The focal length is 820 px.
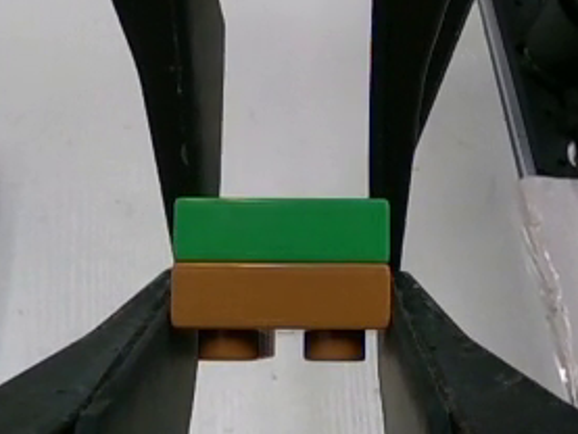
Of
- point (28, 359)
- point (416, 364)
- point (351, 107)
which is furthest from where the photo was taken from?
point (351, 107)

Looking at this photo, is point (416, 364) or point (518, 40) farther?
point (518, 40)

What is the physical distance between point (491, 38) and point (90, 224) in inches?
12.74

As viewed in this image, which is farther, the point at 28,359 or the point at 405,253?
the point at 405,253

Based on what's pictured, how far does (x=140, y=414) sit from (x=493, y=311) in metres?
0.411

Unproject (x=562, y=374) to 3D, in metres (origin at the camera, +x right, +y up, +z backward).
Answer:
(0.162, -0.093, -0.478)

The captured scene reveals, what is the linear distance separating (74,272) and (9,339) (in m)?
0.047

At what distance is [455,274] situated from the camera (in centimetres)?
49.4

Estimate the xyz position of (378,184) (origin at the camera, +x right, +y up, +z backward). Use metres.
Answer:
(0.016, 0.006, -0.146)

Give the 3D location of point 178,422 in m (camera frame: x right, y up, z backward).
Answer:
(-0.017, -0.032, -0.128)

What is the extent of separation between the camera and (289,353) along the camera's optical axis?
17.47 inches

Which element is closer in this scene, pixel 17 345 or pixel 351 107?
pixel 17 345

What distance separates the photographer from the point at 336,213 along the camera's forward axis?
12.0cm

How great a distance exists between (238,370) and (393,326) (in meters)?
0.324

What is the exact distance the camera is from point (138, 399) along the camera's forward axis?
0.102 metres

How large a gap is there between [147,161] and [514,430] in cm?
41.9

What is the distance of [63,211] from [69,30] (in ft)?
0.418

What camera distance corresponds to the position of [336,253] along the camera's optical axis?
119 mm

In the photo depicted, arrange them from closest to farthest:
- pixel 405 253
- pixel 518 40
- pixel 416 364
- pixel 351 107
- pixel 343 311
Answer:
pixel 416 364 < pixel 343 311 < pixel 405 253 < pixel 351 107 < pixel 518 40

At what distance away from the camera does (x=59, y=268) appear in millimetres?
435

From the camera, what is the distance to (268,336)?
0.432ft

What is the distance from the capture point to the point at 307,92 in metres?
0.531

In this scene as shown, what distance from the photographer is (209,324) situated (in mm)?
119
